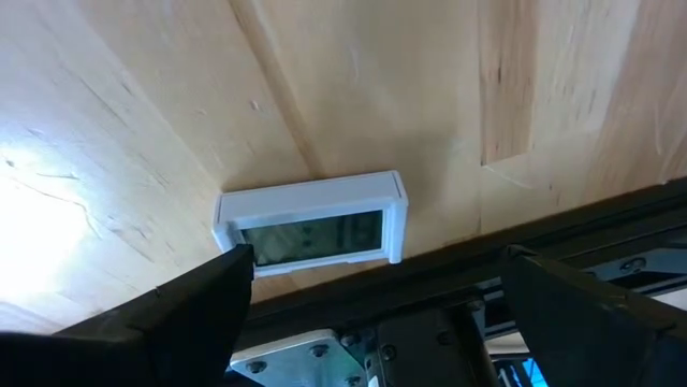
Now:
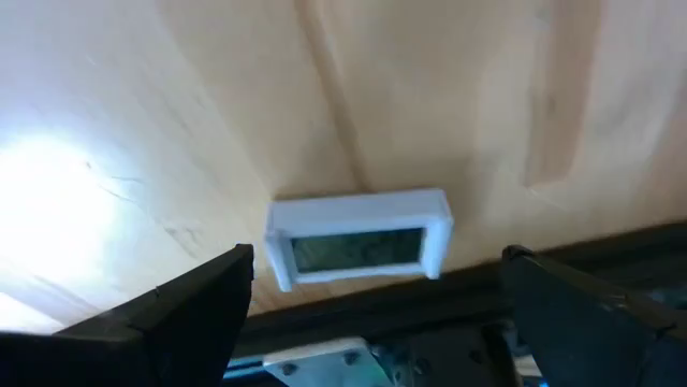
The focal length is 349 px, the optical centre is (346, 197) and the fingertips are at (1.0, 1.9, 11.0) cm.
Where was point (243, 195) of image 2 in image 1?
[190, 189]
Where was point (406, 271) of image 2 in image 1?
[368, 257]
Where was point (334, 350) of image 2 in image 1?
[301, 344]
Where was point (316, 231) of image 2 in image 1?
[269, 222]
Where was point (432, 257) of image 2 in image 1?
[392, 241]
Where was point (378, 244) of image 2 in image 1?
[334, 231]
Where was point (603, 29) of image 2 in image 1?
out of view
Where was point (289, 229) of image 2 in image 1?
[240, 221]
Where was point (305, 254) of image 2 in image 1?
[259, 245]
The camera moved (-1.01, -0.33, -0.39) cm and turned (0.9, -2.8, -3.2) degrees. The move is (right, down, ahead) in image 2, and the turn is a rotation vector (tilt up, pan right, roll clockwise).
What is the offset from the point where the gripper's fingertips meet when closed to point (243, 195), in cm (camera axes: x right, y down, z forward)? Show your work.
Match in image 1: (190, 189)
Lens distortion: small
Corrected for the turn = (190, 189) rotated by (-0.9, 2.8, 3.2) degrees = (211, 187)
Shift in x = 211 − 243 = -32 px
Pixels from centre = 211 − 346 = -135 px
Depth = (focal length × move right − pixels from centre × move ahead) / shift = (349 × (-1.01) − (-135) × (-0.39)) / (-32) = (-352.49 − 52.65) / (-32) = -405.14 / (-32) = 12.7 cm
Right of the camera = (x − centre x) × depth / focal length = (243 − 346) × 12.7 / 349 = -3.7 cm
Down from the camera = (y − centre y) × depth / focal length = (195 − 197) × 12.7 / 349 = -0.1 cm
From the fingertips = (right, down, depth) − fingertips = (-3.7, -0.1, 12.7) − (1.0, 1.9, 11.0) = (-4.7, -2.0, 1.7) cm
Between the fingers? no
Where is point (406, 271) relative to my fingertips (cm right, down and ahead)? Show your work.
Match in image 1: (368, 257)
Lens distortion: small
Corrected for the turn = (368, 257) rotated by (-0.9, 2.8, 3.2) degrees = (382, 265)
Shift in x = 382 − 406 = -24 px
Pixels from centre = 382 − 346 = 36 px
Depth = (focal length × move right − pixels from centre × move ahead) / shift = (349 × (-1.01) − 36 × (-0.39)) / (-24) = (-352.49 − (-14.04)) / (-24) = -338.45 / (-24) = 14.1 cm
Right of the camera = (x − centre x) × depth / focal length = (406 − 346) × 14.1 / 349 = 2.4 cm
Down from the camera = (y − centre y) × depth / focal length = (271 − 197) × 14.1 / 349 = 3.0 cm
From the fingertips = (right, down, depth) − fingertips = (2.4, 3.0, 14.1) − (1.0, 1.9, 11.0) = (1.4, 1.1, 3.1) cm
Between the fingers? no
